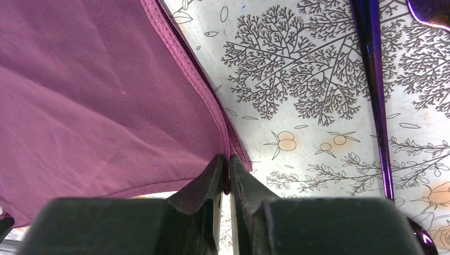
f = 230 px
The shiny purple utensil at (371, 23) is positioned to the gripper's right.
